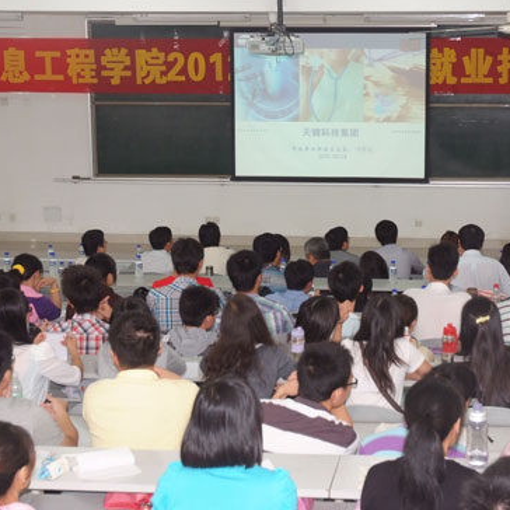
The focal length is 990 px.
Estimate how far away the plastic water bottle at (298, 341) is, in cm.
469.9
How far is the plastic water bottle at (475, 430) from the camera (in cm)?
350.4
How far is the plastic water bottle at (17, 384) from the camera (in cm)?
413.5
